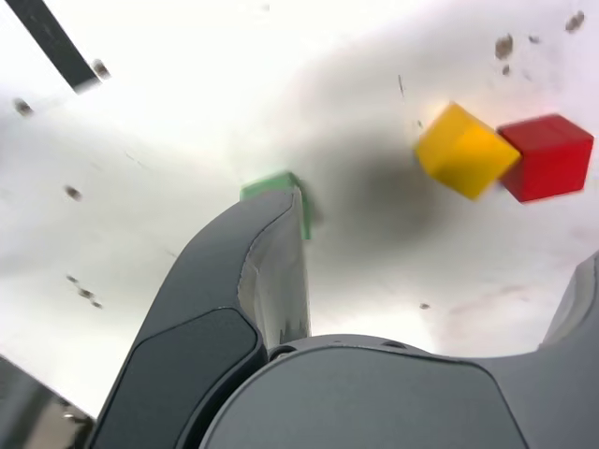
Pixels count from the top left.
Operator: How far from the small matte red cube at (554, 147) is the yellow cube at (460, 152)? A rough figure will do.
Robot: 0.06 meters
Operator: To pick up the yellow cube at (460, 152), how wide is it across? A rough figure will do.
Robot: 0.05 meters
